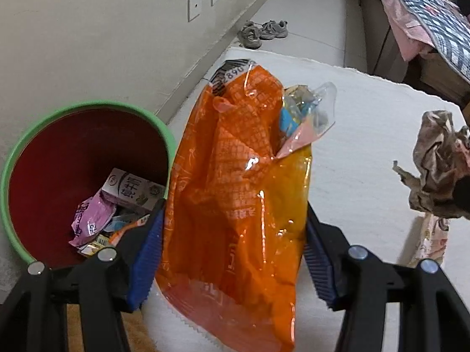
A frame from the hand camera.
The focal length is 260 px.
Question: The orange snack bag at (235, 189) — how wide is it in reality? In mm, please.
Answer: 55 mm

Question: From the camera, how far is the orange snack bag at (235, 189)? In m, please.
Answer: 0.087 m

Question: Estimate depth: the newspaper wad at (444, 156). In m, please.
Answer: 0.113 m

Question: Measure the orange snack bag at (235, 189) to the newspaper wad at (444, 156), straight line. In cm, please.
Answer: 12.5 cm

